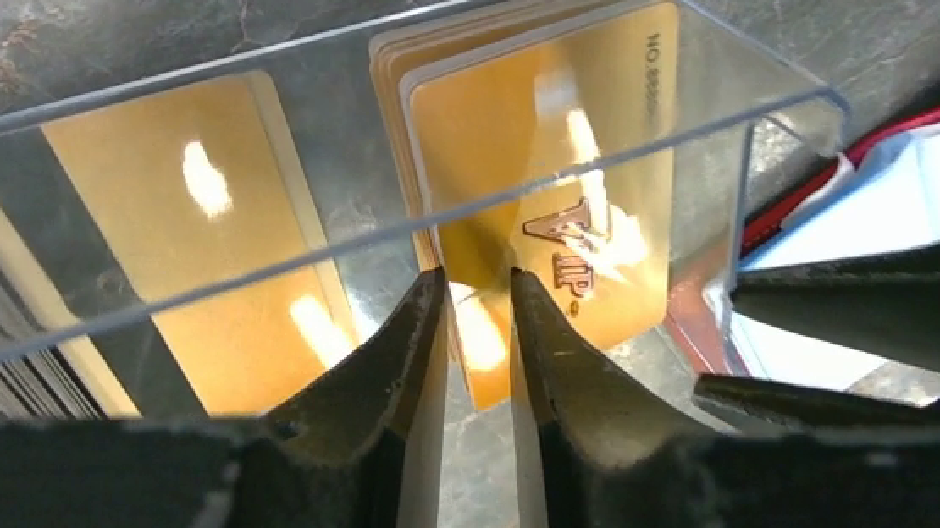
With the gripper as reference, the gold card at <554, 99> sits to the right.
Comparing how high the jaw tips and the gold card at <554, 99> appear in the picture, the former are lower.
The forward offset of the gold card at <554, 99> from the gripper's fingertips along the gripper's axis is 0.02 metres.
